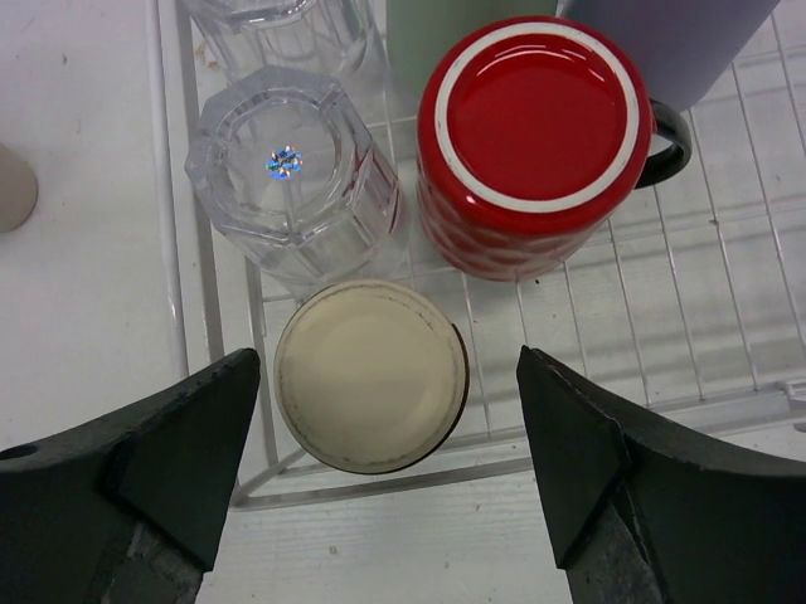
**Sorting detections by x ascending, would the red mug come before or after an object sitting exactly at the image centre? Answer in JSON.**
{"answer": "after"}

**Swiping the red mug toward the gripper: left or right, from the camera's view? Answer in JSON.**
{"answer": "left"}

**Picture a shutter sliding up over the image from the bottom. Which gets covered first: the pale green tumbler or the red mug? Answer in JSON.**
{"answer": "the red mug"}

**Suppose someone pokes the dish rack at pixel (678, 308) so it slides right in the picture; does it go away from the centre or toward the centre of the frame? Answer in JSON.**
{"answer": "away from the centre"}

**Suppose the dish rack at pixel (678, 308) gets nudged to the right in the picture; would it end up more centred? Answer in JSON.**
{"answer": "no"}

